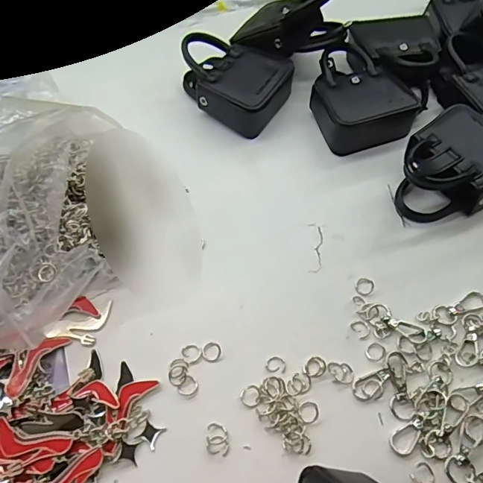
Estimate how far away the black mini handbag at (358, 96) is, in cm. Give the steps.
Opposite edges: (348, 43), (348, 154)
Real size ≈ 9.8 cm
Size in pixels = 154 - 43 = 111 px
Focal length ≈ 450 px
Distance = focal length × real size / size in pixels = 450 × 9.8 / 111 = 39.7 cm
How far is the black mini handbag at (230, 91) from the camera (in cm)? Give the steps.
Opposite edges: (181, 51), (292, 84)
Real size ≈ 10.3 cm
Size in pixels = √((292 - 181)² + (84 - 51)²) = 116 px
Distance = focal length × real size / size in pixels = 450 × 10.3 / 116 = 40.0 cm
